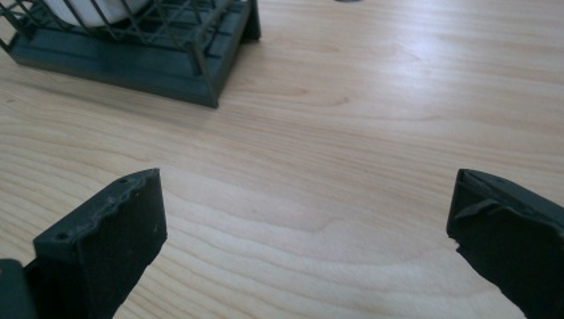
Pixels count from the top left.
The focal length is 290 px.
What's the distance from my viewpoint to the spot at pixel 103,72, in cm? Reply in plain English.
From the lens, the spot at pixel 103,72 is about 24.5 cm away.
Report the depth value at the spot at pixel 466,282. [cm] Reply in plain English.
In camera coordinates, the spot at pixel 466,282 has a depth of 14.4 cm.
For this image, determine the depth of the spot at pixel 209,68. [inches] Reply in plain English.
The depth of the spot at pixel 209,68 is 8.8 in.
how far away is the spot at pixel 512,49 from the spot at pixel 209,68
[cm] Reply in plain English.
The straight-line distance between the spot at pixel 209,68 and the spot at pixel 512,49 is 24.6 cm.
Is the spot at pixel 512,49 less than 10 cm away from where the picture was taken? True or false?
False
